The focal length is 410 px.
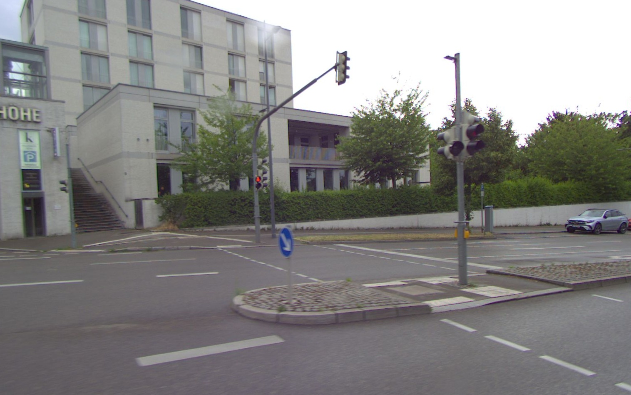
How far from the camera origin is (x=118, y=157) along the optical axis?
24698 mm

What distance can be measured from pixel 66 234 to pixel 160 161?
8.09 meters

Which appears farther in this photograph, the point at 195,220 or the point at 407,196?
the point at 407,196

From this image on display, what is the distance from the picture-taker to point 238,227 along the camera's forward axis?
22703mm

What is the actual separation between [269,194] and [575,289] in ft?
47.4

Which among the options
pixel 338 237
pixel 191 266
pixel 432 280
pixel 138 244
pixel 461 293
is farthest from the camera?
pixel 338 237

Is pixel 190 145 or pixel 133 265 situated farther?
pixel 190 145

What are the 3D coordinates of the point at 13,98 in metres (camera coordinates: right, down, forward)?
(-15.71, -4.97, 20.90)

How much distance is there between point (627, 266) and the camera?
985cm

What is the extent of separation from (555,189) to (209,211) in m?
30.9

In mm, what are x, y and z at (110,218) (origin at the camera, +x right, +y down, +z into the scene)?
(-12552, 1211, 24533)

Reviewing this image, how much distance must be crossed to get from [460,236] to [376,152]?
73.8 ft

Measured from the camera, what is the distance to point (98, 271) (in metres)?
9.04

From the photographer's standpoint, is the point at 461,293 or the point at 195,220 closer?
the point at 461,293

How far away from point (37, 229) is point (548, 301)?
26265mm

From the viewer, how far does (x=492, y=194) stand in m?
33.4

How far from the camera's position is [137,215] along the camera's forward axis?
2262cm

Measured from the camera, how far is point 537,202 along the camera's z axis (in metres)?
35.9

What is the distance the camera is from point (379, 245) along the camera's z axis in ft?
52.8

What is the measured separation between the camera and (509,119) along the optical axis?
23.9m

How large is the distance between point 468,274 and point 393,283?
2.09 m

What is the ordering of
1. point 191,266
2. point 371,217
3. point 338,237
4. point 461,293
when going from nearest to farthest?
1. point 461,293
2. point 191,266
3. point 338,237
4. point 371,217

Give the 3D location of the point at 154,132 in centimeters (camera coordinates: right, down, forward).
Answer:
(-1033, -399, 2606)
